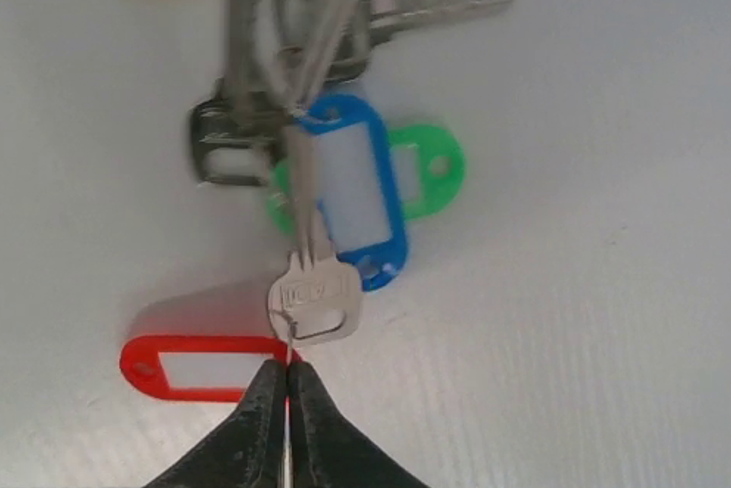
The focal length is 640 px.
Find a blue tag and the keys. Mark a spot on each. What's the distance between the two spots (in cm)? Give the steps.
Blue tag: at (348, 187), depth ≈ 15.3 cm
Keys: at (282, 106), depth ≈ 14.8 cm
Offset across the image ≈ 2.4 cm
Depth offset = 15.3 - 14.8 = 0.5 cm
Total distance = √(offset across the image² + depth offset²) = √(2.4² + 0.5²) = 2.5 cm
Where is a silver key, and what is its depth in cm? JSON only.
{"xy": [317, 298], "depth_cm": 15.8}
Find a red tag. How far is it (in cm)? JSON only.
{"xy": [196, 366], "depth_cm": 16.7}
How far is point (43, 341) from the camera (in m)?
0.165
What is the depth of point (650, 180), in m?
0.162
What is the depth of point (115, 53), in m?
0.143
